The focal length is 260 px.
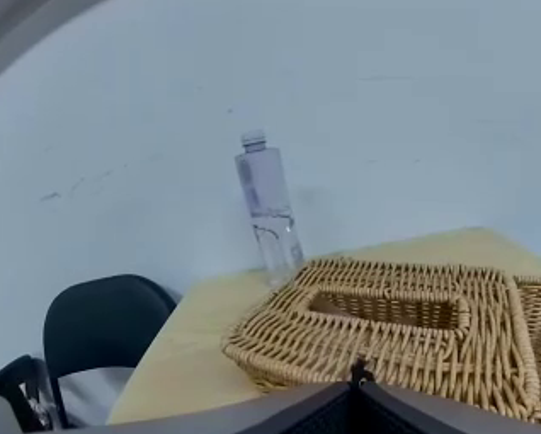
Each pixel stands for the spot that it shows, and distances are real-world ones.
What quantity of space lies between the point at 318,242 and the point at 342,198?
0.300ft

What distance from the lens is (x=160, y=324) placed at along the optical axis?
45.4cm

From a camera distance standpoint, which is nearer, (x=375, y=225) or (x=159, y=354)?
(x=159, y=354)

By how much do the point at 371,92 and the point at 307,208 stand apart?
227mm

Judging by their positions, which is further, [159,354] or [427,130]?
[427,130]

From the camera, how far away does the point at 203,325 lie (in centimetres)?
35.1

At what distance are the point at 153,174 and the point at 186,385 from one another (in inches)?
14.17

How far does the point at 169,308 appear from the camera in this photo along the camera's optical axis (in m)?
0.457

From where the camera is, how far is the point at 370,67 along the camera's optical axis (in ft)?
1.275

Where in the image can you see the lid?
[400, 319]

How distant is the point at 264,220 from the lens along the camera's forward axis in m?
0.361

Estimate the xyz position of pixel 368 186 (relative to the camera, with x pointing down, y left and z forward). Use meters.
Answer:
(-0.057, -0.166, 0.426)

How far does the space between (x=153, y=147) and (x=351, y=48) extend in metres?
0.374

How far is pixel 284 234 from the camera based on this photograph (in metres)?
0.364

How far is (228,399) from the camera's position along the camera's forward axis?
0.224 metres

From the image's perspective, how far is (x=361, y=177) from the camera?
0.426 metres

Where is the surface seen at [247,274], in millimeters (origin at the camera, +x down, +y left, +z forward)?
(104, 44, 477)
